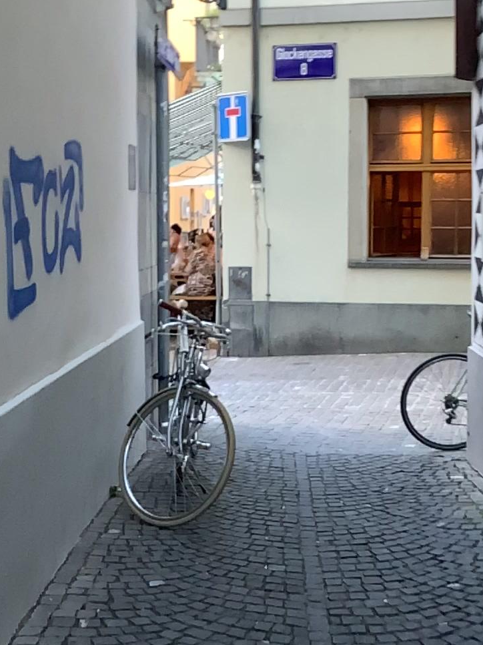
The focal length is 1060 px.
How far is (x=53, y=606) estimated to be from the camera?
12.5 ft

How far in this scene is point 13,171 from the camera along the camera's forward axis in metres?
3.67

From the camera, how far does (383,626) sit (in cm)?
374

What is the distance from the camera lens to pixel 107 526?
4.92 metres

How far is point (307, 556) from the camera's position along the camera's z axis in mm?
4548

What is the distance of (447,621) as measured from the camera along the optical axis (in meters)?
3.76
